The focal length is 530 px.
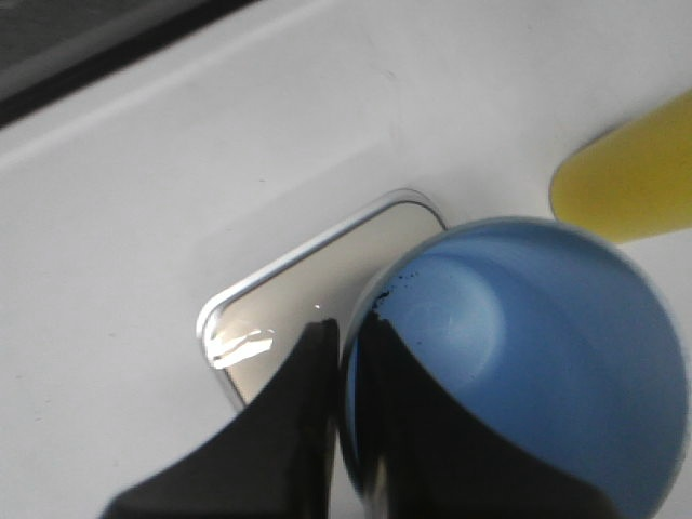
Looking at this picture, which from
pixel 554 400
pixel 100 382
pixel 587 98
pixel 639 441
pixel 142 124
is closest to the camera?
pixel 639 441

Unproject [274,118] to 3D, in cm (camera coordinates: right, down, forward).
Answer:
(-4.4, -7.1, 32.2)

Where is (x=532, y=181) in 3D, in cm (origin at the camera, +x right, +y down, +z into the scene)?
(11.6, -3.4, 33.2)

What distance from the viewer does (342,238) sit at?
0.28 meters

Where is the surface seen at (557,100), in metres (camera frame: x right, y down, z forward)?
(0.135, -0.087, 0.343)

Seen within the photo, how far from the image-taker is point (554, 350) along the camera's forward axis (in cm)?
16.8

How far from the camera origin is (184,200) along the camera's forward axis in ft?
1.01

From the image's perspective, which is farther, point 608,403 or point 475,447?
point 608,403

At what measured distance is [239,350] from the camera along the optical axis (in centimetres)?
26.2

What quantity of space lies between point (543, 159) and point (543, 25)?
0.09 metres

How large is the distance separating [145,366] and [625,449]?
238 millimetres

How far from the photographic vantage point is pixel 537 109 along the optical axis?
34.1 centimetres

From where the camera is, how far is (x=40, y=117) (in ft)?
1.01

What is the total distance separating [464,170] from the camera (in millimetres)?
329

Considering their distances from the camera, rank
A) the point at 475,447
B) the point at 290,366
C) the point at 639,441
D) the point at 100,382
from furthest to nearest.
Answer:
the point at 100,382, the point at 639,441, the point at 290,366, the point at 475,447

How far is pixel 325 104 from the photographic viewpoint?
0.33 metres

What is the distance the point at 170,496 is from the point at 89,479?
0.27 meters

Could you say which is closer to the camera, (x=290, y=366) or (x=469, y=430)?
(x=469, y=430)

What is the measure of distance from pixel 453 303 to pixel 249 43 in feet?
0.73

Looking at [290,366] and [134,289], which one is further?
[134,289]

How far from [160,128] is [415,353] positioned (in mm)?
212

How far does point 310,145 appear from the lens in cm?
32.1

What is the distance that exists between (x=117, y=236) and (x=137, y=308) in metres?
0.04
